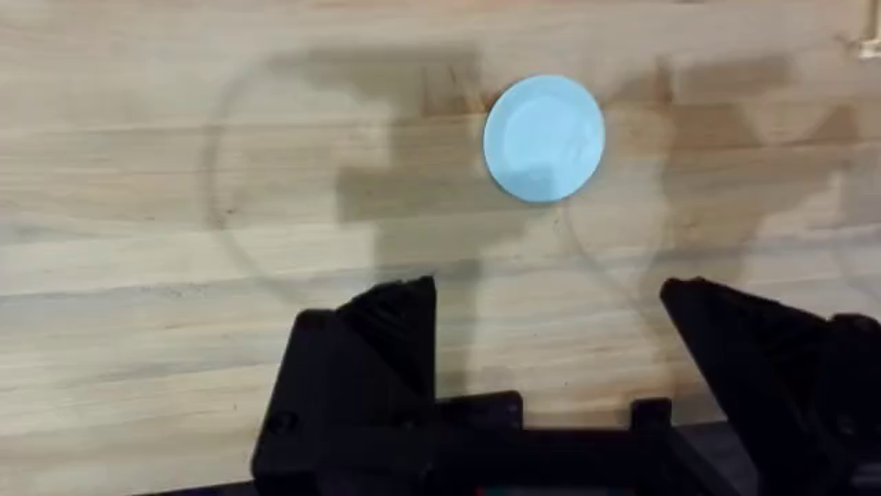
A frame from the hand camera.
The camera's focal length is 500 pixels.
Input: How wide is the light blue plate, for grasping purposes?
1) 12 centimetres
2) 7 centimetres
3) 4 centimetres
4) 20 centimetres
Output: 1
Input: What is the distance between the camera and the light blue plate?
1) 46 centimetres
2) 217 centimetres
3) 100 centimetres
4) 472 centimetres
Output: 1
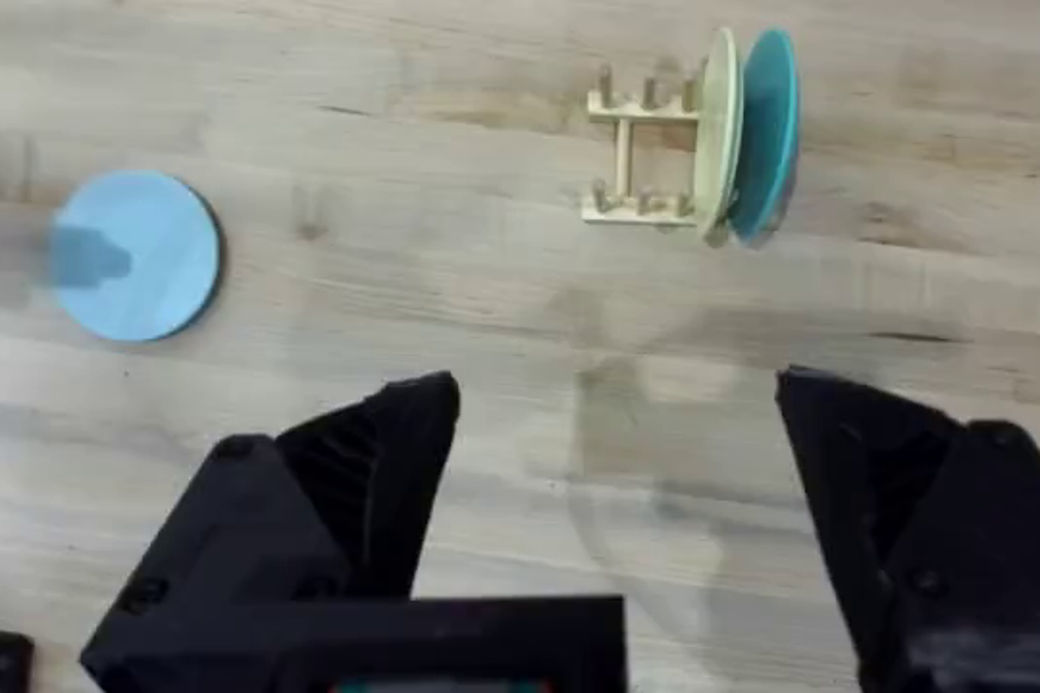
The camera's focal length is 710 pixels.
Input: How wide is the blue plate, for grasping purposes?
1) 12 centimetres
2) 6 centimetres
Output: 1
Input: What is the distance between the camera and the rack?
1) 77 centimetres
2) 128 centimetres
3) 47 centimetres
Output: 3
